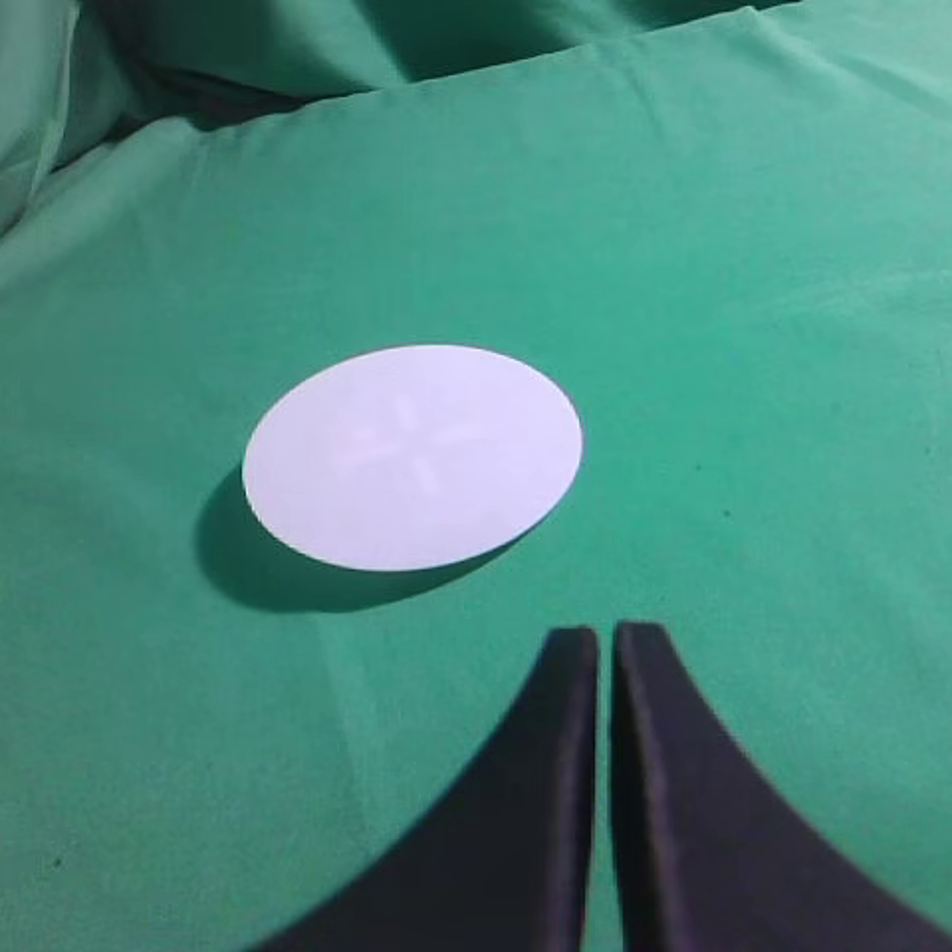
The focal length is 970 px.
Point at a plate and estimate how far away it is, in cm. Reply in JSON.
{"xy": [415, 459], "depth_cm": 28.0}
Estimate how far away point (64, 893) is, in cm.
20.9
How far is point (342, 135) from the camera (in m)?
0.462
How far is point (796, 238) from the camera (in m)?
0.354
